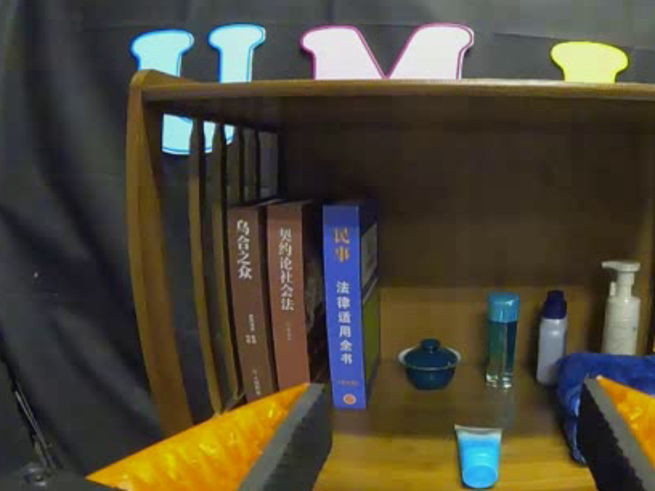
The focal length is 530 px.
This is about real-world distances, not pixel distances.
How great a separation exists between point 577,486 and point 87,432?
134.4 centimetres

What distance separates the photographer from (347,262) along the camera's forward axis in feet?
1.879

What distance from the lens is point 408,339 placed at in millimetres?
742

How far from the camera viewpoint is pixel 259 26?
3.231ft

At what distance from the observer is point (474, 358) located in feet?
2.373

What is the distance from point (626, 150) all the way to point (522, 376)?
1.283 ft

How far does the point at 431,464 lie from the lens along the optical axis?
48.7cm

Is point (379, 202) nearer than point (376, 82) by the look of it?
No

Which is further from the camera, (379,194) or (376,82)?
(379,194)

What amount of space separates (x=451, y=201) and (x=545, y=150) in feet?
0.493

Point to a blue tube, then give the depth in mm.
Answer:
(479, 459), 455 mm

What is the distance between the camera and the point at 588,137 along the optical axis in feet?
2.058

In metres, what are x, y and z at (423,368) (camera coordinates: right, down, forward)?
(0.115, 0.182, 0.652)

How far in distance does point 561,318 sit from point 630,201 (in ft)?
0.689

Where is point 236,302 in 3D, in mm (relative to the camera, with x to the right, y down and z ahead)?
(-100, 72, 569)

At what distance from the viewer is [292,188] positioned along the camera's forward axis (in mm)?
746

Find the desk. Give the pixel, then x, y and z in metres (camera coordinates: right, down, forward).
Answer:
(395,462), at (0.057, 0.258, 0.498)

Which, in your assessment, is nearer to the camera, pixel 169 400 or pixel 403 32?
pixel 169 400

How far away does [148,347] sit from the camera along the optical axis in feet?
1.349
